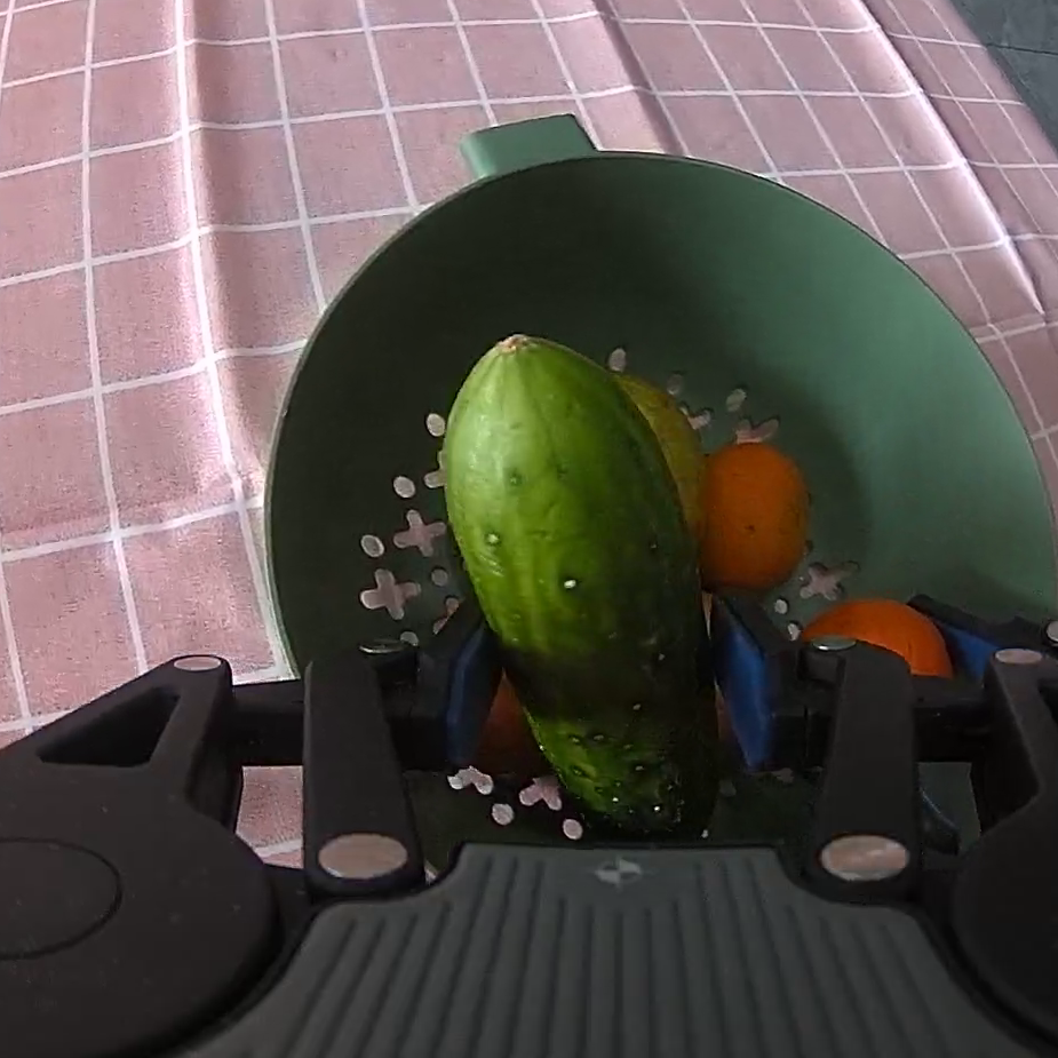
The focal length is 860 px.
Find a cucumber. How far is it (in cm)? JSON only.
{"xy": [585, 570], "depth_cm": 10.7}
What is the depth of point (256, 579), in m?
0.213
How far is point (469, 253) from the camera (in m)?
0.200
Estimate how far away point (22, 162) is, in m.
0.235
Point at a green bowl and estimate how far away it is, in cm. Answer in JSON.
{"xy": [899, 329], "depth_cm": 23.5}
